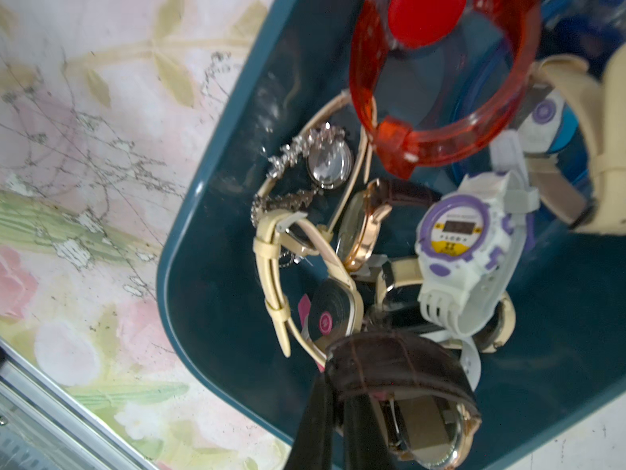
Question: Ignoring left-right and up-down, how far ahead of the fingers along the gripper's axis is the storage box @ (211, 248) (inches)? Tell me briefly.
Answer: 1.9 inches more.

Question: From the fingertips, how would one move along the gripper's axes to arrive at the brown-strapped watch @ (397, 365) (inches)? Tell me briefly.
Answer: Roughly 0.8 inches right, 0.5 inches up and 0.1 inches back.

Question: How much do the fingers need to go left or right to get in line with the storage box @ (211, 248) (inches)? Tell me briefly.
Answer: 2.3 inches left or so.

